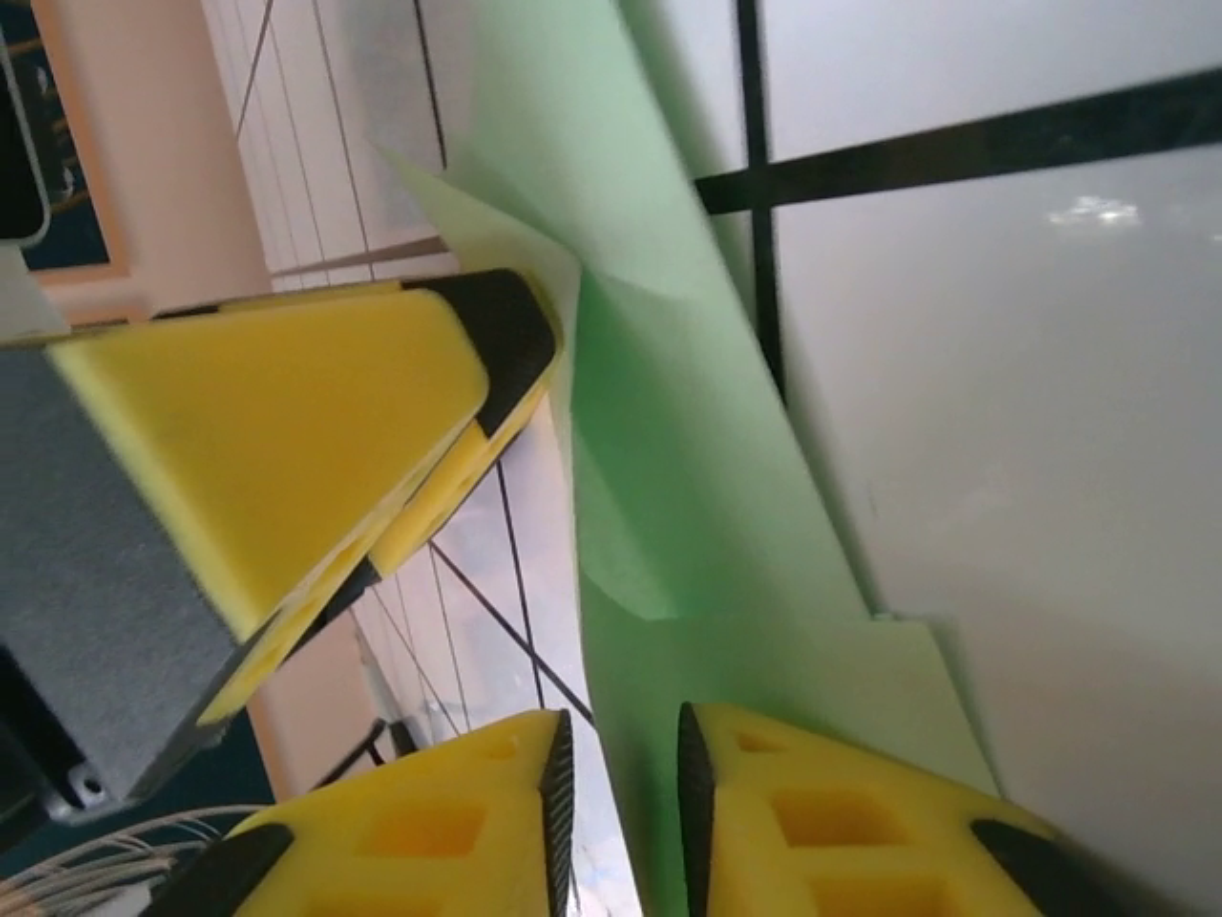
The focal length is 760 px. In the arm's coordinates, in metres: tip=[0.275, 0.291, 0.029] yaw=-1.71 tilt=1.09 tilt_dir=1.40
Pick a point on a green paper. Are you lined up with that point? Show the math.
Green paper: pixel (718, 593)
Where the gripper would land if lowered straight down: (705, 712)
Error right in the picture ≈ -0.002 m
Error up in the picture ≈ 0.017 m
Picture right, in the arm's axes = (cos(yaw), sin(yaw)) = (cos(-1.71), sin(-1.71)) = (-0.139, -0.990)
Picture up, in the arm's axes = (-sin(yaw), cos(yaw)) = (0.990, -0.139)
Move = error right × picture right + error up × picture up = -0.002 × (-0.139, -0.990) + 0.017 × (0.990, -0.139) = (0.017, 0.000) m
New position = tip + move = (0.275, 0.291) + (0.017, 0.000) = (0.292, 0.291) m
Length of the move = √(0.017² + 0.000²) = 0.017 m
Lined up (within 0.02 m)? 0.017 < 0.02, so yes
